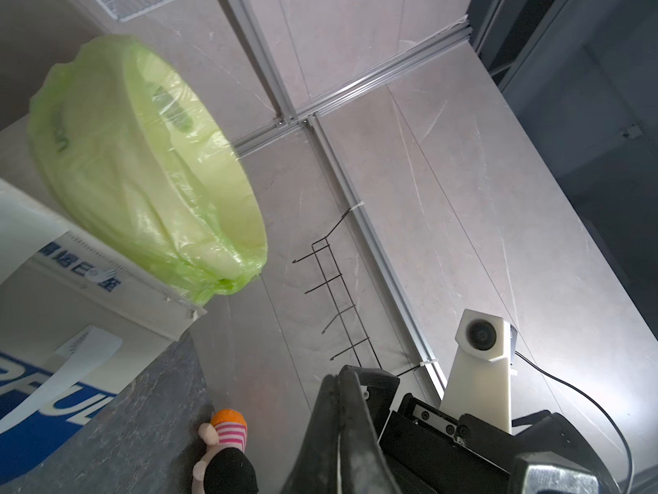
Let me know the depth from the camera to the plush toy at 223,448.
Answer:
52.1 centimeters
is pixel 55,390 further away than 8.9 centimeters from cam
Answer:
Yes
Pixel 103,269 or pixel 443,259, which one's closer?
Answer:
Pixel 103,269
